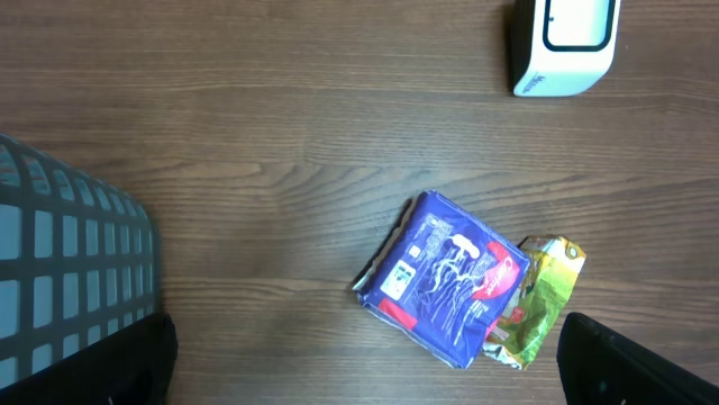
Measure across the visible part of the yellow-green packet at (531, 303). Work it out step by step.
Real size ≈ 13.4 cm
Opposite edges: (505, 364), (560, 236)
Size in pixels = sqrt((560 - 505)^2 + (364 - 236)^2) = 139 px
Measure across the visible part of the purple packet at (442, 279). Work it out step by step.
Real size ≈ 12.6 cm
Opposite edges: (407, 333), (481, 222)
Size in pixels = sqrt((481 - 407)^2 + (333 - 222)^2) = 133 px
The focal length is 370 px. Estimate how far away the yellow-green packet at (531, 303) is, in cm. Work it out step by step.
Distance from the camera = focal length * real size / size in pixels = 370 * 13.4 / 139 = 35.7 cm
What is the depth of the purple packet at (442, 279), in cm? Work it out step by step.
Distance from the camera = focal length * real size / size in pixels = 370 * 12.6 / 133 = 35.1 cm
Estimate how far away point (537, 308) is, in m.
0.348
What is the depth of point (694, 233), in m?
0.425
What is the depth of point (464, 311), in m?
0.336
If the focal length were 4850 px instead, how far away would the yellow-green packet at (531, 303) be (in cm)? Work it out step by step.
Distance from the camera = focal length * real size / size in pixels = 4850 * 13.4 / 139 = 467.6 cm
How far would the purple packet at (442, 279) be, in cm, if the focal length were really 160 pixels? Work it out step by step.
Distance from the camera = focal length * real size / size in pixels = 160 * 12.6 / 133 = 15.2 cm
